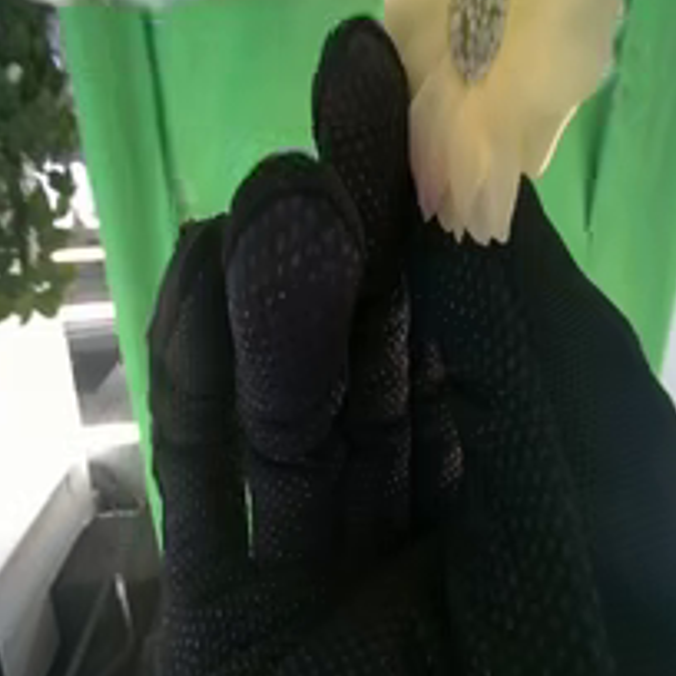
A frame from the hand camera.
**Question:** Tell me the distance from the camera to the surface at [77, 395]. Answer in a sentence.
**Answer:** In camera coordinates, the surface at [77, 395] has a depth of 3.46 meters.

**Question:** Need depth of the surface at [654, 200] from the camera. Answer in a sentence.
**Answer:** Looking through the camera, the surface at [654, 200] is about 1.16 meters away.

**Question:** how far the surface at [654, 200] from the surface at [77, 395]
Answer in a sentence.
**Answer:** The vector from the surface at [654, 200] to the surface at [77, 395] has a length of 4.15 meters.

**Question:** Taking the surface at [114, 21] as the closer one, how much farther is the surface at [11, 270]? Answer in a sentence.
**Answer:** Subtracting the depth of the surface at [114, 21] from that of the surface at [11, 270] gives 1.33 meters.

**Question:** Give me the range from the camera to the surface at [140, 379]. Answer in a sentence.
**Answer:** The camera is separated from the surface at [140, 379] by 1.29 meters.

